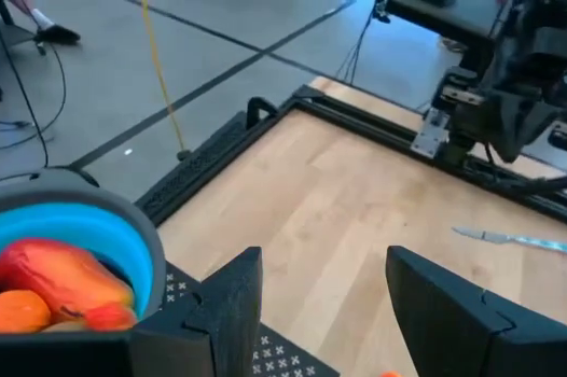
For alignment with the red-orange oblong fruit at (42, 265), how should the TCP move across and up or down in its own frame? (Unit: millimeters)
The gripper should go 202mm left and 85mm down.

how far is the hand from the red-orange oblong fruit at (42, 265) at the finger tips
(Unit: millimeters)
Estimated at 258mm.

